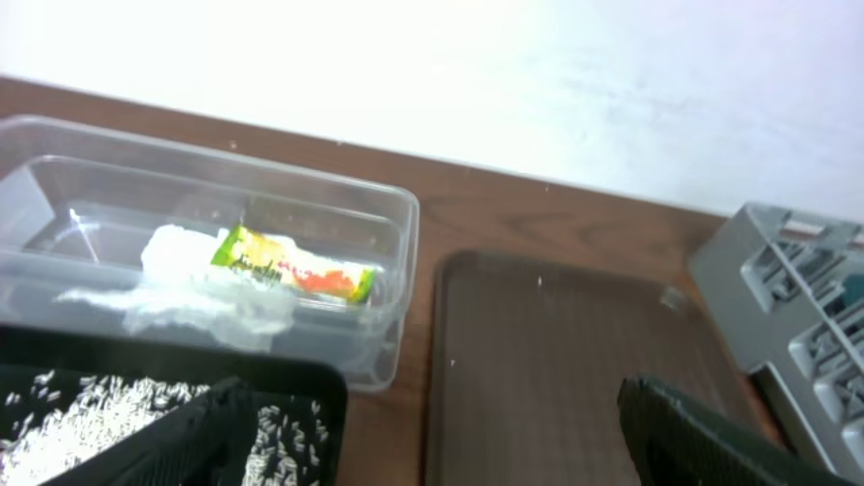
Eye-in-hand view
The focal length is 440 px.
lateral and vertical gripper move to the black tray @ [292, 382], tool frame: Left by 10.5 centimetres; down by 16.1 centimetres.
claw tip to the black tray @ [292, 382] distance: 25.9 centimetres.
